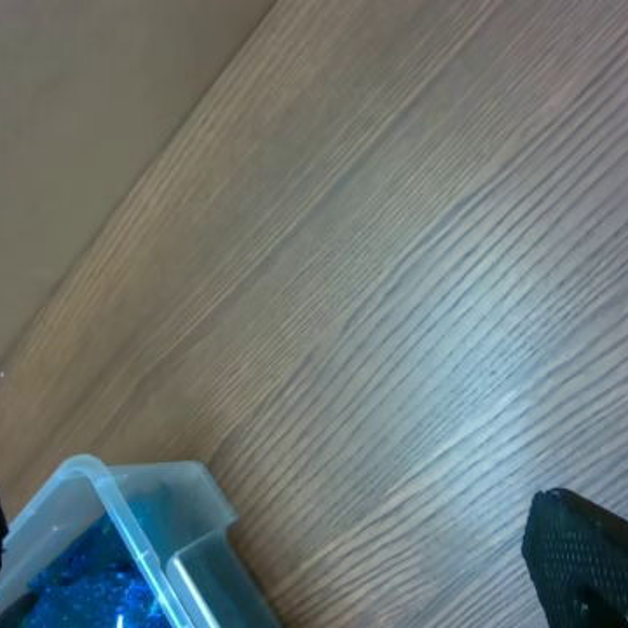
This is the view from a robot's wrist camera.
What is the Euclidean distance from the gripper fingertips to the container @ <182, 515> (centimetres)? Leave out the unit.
37.6
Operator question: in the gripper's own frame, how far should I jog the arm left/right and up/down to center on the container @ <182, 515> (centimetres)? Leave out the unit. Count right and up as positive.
-6.6, -25.8
